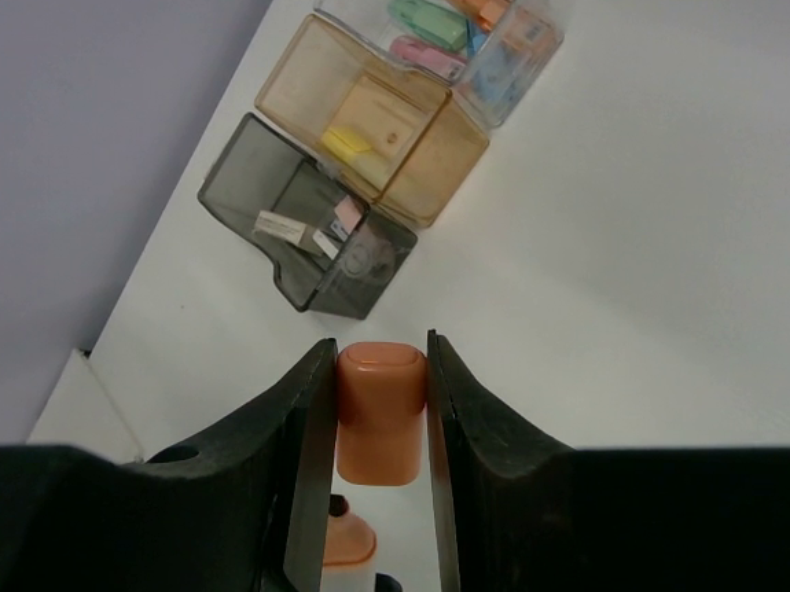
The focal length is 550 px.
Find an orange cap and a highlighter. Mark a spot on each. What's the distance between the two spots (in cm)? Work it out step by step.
Orange cap: pixel (382, 375), depth ≈ 12.9 cm
Highlighter: pixel (432, 22), depth ≈ 39.4 cm
Gap across the image ≈ 21.2 cm
Depth gap = 39.4 − 12.9 = 26.5 cm
Straight-line distance = √(gap across the image² + depth gap²) = √(21.2² + 26.5²) = 33.9 cm
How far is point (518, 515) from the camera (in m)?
0.045
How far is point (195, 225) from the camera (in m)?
0.525
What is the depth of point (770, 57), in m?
0.280
